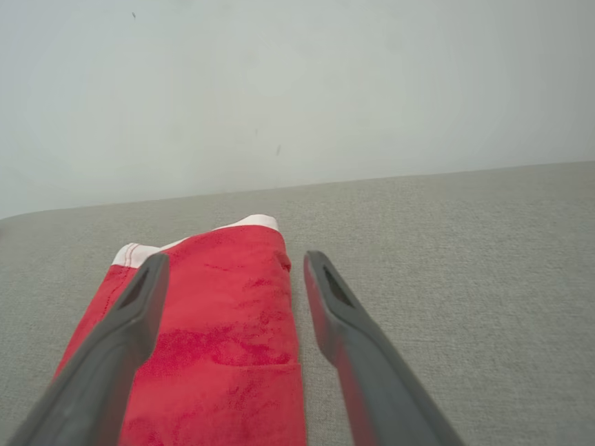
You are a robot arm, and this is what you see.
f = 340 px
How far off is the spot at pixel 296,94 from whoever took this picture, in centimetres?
The depth is 55 cm.
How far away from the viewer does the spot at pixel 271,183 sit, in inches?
Depth: 25 in.
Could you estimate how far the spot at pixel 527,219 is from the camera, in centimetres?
About 32 cm.
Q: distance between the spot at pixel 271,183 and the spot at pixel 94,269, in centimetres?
Somewhere around 36 cm.
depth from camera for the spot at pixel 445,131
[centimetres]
It's 56 cm away.
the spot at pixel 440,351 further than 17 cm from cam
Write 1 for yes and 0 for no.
1
